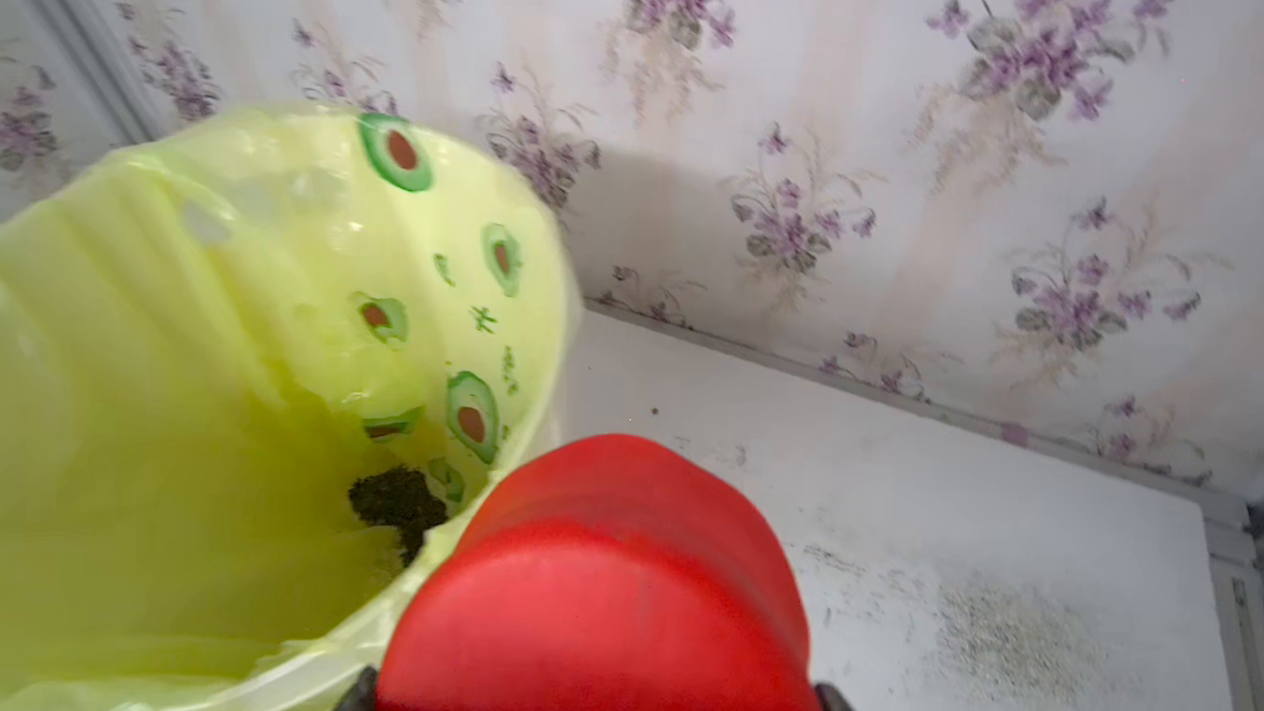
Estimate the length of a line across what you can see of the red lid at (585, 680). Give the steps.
True span ≈ 5.5 cm
Edges: (378, 680), (807, 680)
Span in pixels = 807 − 378 = 429 px
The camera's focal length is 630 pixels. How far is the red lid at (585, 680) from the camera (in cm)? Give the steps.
Distance = focal length × true span ÷ span in pixels = 630 × 5.5 ÷ 429 = 8.1 cm
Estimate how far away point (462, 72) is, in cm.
56.1
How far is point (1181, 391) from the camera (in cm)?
50.9
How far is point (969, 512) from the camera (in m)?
0.51
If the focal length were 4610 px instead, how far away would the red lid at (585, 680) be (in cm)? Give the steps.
Distance = focal length × true span ÷ span in pixels = 4610 × 5.5 ÷ 429 = 59.1 cm
